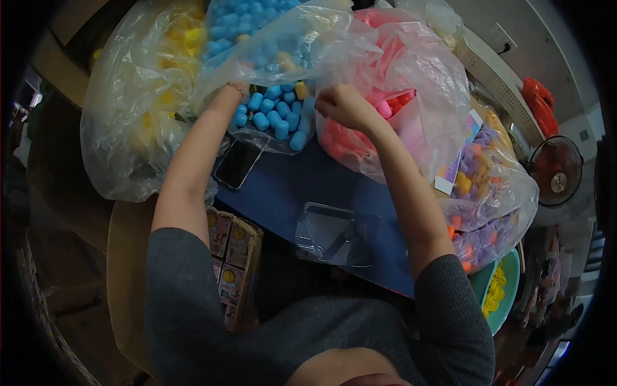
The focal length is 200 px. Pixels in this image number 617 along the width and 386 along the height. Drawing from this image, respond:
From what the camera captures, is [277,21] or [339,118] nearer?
[339,118]

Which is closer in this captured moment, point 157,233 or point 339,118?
point 157,233

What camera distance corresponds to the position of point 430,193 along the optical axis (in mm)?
283

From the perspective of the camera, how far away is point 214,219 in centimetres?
72.0

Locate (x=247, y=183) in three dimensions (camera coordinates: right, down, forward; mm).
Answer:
(-135, -5, 438)

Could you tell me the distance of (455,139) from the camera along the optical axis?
0.845ft

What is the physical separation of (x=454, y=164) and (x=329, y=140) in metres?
0.357

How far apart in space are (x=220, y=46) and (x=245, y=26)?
0.082 metres

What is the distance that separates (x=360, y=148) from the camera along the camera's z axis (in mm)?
408

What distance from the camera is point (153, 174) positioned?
15.44 inches

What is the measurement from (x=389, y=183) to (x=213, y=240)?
683mm

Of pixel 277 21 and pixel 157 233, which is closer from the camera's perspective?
pixel 157 233

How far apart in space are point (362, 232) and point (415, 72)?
359 mm

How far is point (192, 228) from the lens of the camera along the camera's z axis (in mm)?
229

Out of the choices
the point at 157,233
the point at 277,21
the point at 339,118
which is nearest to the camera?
the point at 157,233

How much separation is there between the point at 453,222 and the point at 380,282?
0.969 feet

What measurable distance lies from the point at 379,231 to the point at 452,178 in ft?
0.831

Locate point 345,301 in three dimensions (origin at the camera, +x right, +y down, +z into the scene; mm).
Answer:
(66, 201, 300)

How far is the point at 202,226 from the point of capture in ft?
0.854

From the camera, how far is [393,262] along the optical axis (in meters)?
0.447

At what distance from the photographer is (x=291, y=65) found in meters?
0.424

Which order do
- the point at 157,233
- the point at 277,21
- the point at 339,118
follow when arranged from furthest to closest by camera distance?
1. the point at 277,21
2. the point at 339,118
3. the point at 157,233

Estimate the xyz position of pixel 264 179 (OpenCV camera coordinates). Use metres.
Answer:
(-0.096, -0.014, 0.442)
